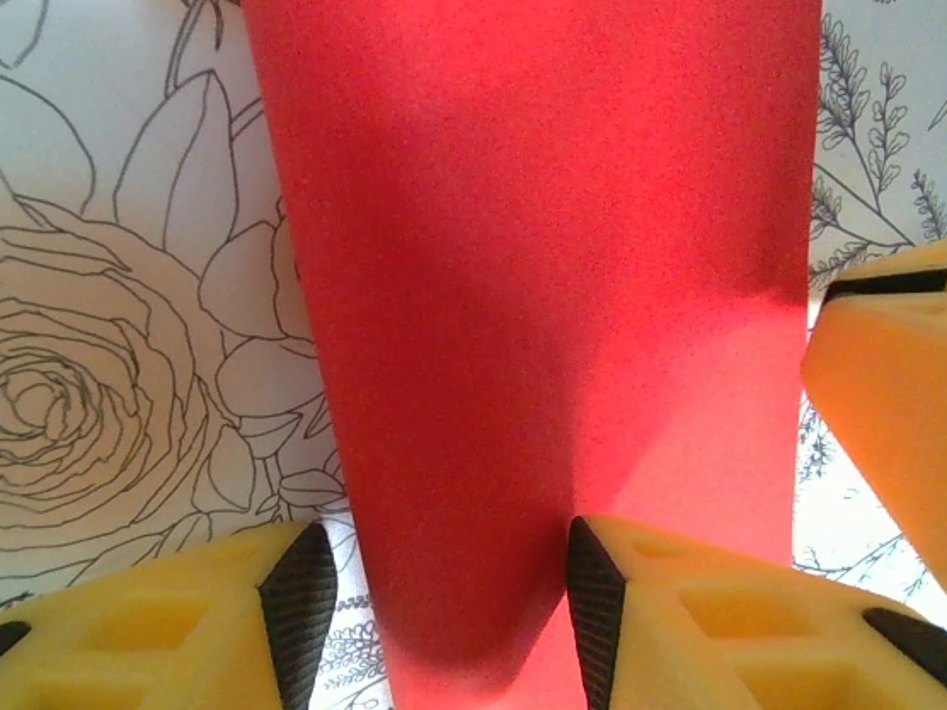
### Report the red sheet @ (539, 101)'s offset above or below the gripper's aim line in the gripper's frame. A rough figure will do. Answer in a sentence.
Aligning the fingers with the red sheet @ (539, 101), as seen in the wrist camera, takes a vertical move of 2 inches up.

